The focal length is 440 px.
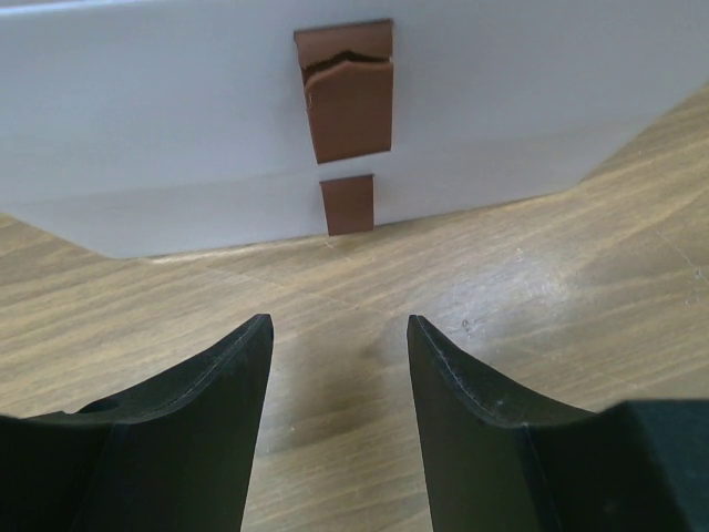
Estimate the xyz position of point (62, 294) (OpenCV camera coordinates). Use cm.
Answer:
(-14.8, 1.1, 21.5)

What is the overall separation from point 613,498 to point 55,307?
0.809 feet

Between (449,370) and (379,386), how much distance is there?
119mm

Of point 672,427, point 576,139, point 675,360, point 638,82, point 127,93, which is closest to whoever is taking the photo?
point 672,427

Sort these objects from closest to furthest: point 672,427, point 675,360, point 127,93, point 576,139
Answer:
1. point 672,427
2. point 127,93
3. point 576,139
4. point 675,360

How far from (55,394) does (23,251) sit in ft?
0.246

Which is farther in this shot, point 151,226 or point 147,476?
point 151,226

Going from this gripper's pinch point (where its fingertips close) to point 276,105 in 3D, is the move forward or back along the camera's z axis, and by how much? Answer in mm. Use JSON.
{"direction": "back", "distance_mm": 41}

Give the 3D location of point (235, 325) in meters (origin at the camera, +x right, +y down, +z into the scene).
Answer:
(-0.060, 0.027, 0.213)

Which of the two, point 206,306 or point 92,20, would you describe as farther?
point 206,306

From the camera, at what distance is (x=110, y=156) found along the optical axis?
121mm

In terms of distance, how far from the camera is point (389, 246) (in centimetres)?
22.2

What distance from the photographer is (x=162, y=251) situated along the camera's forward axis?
0.697 ft

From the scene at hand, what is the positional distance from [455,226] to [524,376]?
0.081 m

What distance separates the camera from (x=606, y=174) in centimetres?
23.2

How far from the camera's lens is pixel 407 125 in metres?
0.129

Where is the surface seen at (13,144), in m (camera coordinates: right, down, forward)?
(-0.088, -0.032, 0.109)

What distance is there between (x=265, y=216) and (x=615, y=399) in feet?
0.613

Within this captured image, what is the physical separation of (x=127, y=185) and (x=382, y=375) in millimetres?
136

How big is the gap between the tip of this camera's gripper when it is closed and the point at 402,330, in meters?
0.071

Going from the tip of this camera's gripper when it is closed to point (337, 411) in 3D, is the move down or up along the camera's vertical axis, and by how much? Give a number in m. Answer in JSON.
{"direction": "down", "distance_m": 0.048}

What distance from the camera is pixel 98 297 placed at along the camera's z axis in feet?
0.705

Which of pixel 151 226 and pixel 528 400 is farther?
pixel 151 226

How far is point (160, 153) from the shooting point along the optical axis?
0.402ft

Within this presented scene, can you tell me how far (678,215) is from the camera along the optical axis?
22.8 cm

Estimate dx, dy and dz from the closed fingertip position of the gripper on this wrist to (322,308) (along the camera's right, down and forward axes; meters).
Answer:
(-0.011, 0.000, 0.066)

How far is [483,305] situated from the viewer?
0.217 metres
